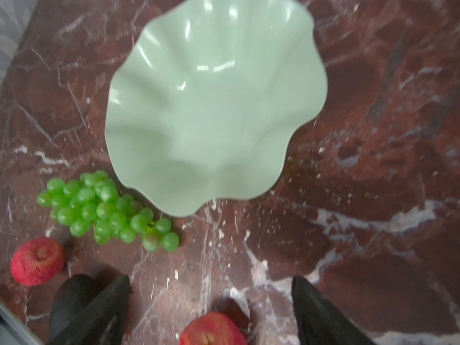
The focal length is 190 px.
Query: Tell me the gap between the fingertips and the fruit bowl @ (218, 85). (Unit: m) Answer in a sentence.
Result: Right now, the fruit bowl is 0.218 m from the gripper tips.
Query: left or right for the small round red apple-like fruit @ (39, 259)
Answer in a sentence.
Result: With the gripper as reference, the small round red apple-like fruit @ (39, 259) sits to the left.
Query: The red apple @ (212, 329) closer than 0.2 m to the fingertips?
Result: yes
Query: distance camera the small round red apple-like fruit @ (39, 259)
(Unit: m) Answer in a sentence.
Result: The estimated depth of the small round red apple-like fruit @ (39, 259) from the camera is 0.249 m.
